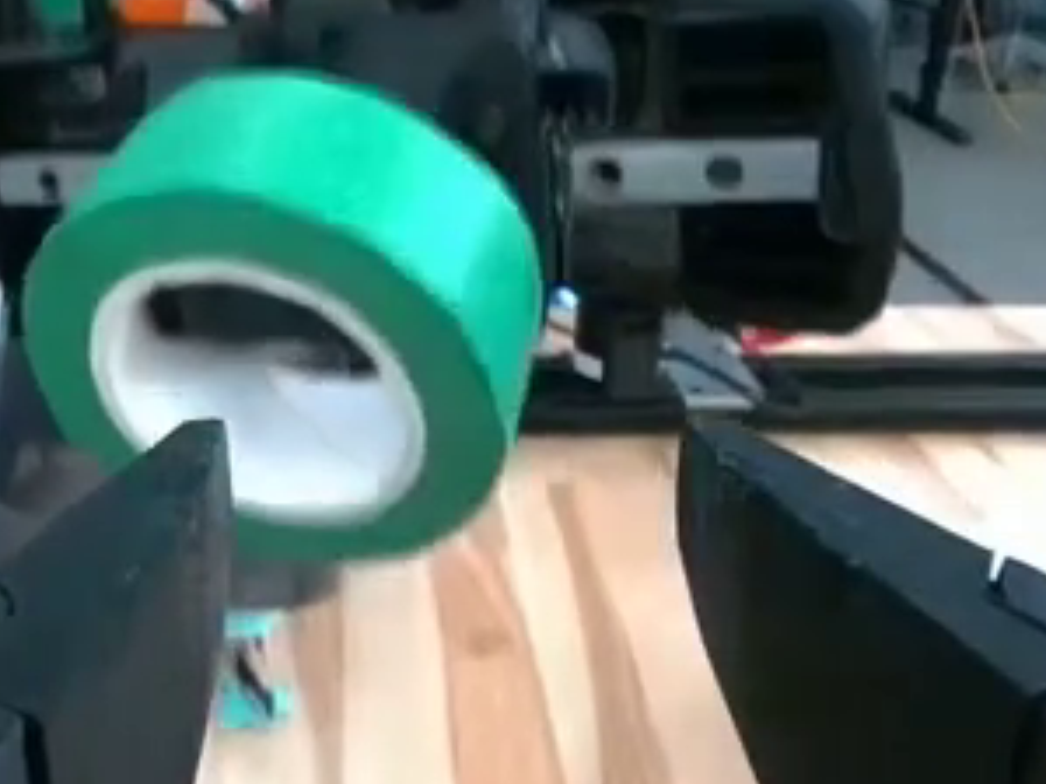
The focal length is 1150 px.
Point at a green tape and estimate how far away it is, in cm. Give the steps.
Pixel: (288, 190)
Endpoints: (93, 180), (508, 446)
Size in the image = sqrt((508 - 93)^2 + (446 - 180)^2) = 493 px
Physical size ≈ 5.7 cm
Distance = focal length * physical size / size in the image = 1150 * 5.7 / 493 = 13.3 cm
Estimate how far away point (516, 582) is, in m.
0.564
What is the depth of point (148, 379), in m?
0.149
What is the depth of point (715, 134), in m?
0.196
